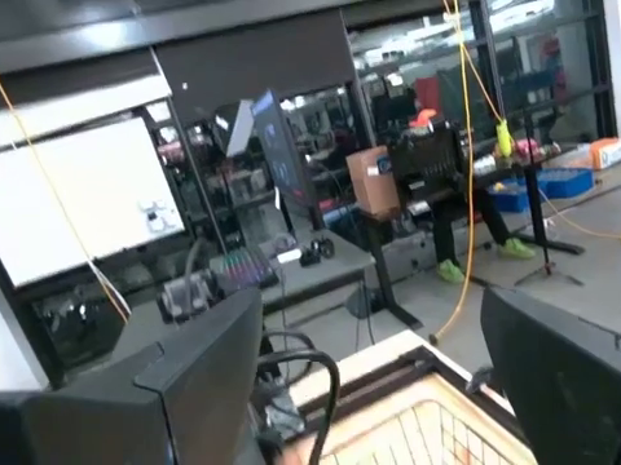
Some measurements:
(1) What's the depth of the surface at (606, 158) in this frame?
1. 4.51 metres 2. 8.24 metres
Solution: 1
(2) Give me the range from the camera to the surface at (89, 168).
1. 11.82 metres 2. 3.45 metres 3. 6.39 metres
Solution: 2
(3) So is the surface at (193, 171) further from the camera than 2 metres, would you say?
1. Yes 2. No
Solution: 1
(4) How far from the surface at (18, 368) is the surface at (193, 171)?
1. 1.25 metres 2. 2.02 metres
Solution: 2
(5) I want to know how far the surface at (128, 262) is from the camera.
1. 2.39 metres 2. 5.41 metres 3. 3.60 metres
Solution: 3
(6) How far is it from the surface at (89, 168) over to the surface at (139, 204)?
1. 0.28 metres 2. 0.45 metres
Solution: 2
